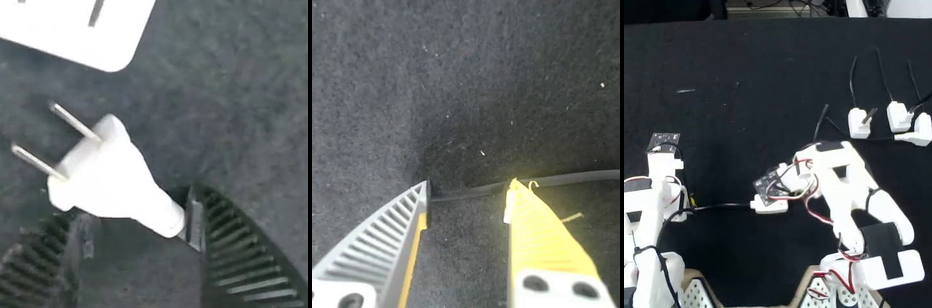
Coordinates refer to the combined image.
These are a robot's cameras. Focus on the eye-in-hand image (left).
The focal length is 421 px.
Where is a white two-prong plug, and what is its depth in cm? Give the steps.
Position in the image: (110, 175)
Endpoints: (62, 209), (139, 151)
Size in pixels = √((139 - 62)² + (209 - 151)²) = 96 px
Real size ≈ 2.5 cm
Depth = focal length · real size / size in pixels = 421 · 2.5 / 96 = 11.0 cm
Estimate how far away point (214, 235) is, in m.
0.102
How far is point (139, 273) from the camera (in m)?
0.131
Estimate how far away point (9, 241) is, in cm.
11.6
